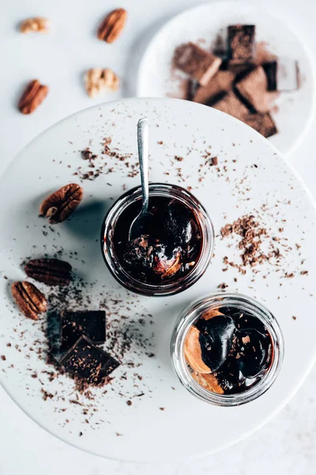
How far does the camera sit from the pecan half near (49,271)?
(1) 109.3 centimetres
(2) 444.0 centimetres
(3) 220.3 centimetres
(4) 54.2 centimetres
(4)
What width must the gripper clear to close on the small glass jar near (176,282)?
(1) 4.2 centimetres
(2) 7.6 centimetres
(2)
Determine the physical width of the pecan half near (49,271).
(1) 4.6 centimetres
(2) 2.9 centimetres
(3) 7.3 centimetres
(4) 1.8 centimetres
(4)
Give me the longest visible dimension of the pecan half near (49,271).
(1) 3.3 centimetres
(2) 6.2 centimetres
(1)
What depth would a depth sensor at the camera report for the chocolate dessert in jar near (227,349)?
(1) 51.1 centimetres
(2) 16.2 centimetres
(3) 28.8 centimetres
(1)
